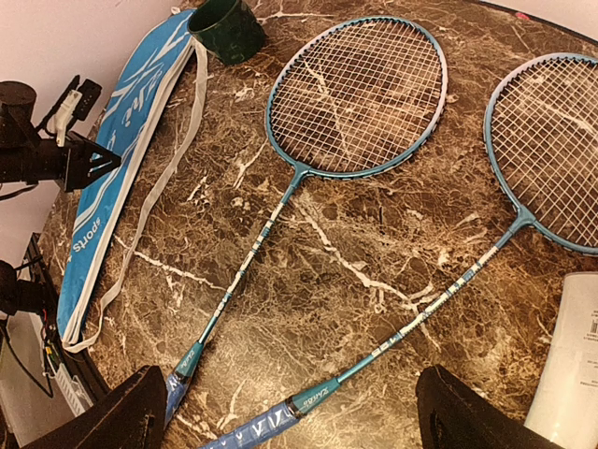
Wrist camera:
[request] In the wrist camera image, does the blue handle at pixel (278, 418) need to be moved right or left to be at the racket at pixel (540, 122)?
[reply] right
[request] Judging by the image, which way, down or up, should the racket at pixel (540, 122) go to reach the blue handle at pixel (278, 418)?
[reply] down
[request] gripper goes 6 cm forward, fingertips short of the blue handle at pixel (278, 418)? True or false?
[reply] True.
